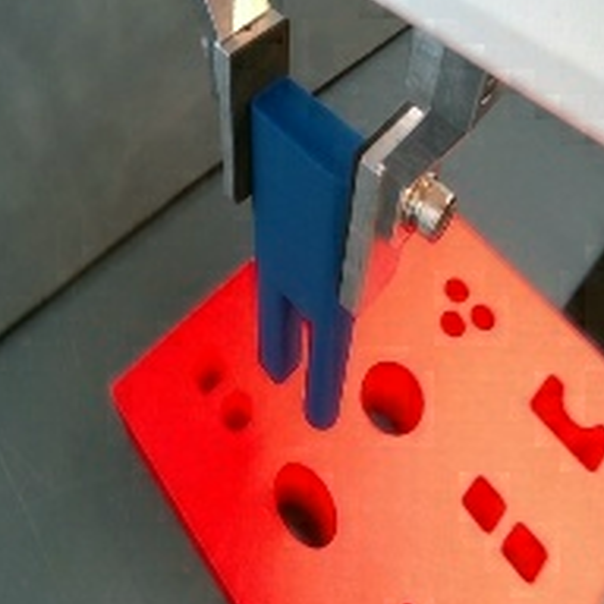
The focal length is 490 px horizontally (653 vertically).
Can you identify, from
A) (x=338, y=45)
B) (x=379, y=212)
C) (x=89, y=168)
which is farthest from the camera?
(x=338, y=45)

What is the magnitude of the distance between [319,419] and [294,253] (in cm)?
6.4

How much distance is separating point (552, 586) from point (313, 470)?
12.4 centimetres

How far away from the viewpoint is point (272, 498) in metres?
0.250

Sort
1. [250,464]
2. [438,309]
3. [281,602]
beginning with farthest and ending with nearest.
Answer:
1. [438,309]
2. [250,464]
3. [281,602]

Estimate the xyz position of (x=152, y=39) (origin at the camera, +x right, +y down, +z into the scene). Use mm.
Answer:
(-112, -148, 366)

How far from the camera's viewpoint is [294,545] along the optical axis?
0.241 m

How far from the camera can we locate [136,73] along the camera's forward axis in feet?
1.191

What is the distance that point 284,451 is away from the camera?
0.262 metres

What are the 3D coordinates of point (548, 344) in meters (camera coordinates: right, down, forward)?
(0.149, 0.019, 0.305)

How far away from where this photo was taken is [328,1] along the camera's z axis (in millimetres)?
451

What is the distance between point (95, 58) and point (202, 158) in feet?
0.317

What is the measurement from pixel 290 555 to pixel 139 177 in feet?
0.799

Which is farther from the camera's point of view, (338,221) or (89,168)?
(89,168)

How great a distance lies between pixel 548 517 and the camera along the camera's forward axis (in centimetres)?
25.8

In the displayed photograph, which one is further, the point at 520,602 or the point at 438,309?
the point at 438,309

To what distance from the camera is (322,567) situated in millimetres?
238

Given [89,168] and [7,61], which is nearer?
[7,61]

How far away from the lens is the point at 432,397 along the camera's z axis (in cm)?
28.3

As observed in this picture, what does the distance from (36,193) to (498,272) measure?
31.4 cm

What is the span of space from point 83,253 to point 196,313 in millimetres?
119

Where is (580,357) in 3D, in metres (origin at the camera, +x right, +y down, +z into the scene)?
(0.167, 0.025, 0.303)

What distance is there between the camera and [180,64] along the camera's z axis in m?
0.382
